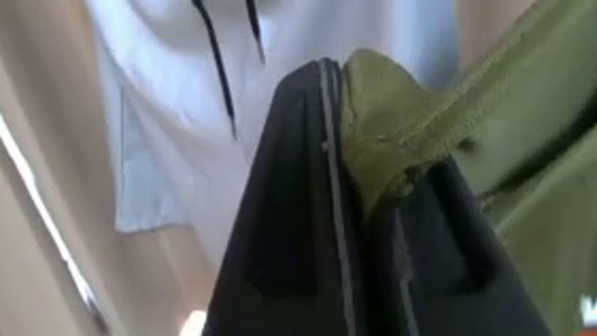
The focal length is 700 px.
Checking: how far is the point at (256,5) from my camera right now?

37.4 cm.

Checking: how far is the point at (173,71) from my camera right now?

54.4 cm.

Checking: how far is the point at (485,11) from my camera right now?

87.1 cm.

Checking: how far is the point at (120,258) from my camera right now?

85.0 cm.

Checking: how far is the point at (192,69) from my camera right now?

53.0 cm.

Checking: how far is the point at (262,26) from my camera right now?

38.5 cm.

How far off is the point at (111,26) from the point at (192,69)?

8.4 cm.

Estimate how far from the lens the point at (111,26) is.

55.3 cm.

